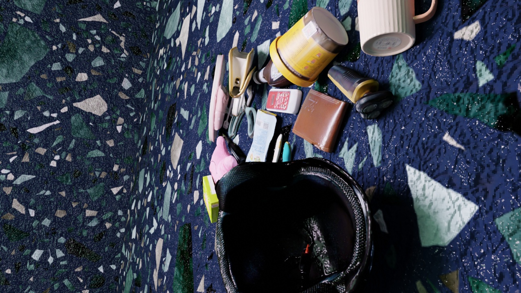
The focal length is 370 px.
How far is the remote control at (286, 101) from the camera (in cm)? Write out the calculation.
Edge pixels: (266, 101), (301, 101)
True span across the view ≈ 8.2 cm
Span in the image = 301 − 266 = 35 px
Depth = focal length × true span ÷ span in the image = 370 × 8.2 ÷ 35 = 86.7 cm
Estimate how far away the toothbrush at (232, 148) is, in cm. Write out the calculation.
Edge pixels: (219, 130), (244, 162)
True span across the view ≈ 11.9 cm
Span in the image = √((244 − 219)² + (162 − 130)²) = 41 px
Depth = focal length × true span ÷ span in the image = 370 × 11.9 ÷ 41 = 107.4 cm
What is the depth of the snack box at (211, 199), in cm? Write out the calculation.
Edge pixels: (204, 176), (215, 222)
True span across the view ≈ 13.8 cm
Span in the image = √((215 − 204)² + (222 − 176)²) = 47 px
Depth = focal length × true span ÷ span in the image = 370 × 13.8 ÷ 47 = 108.6 cm
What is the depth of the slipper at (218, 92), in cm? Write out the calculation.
Edge pixels: (223, 55), (212, 141)
True span across the view ≈ 27.5 cm
Span in the image = √((223 − 212)² + (141 − 55)²) = 87 px
Depth = focal length × true span ÷ span in the image = 370 × 27.5 ÷ 87 = 117.0 cm
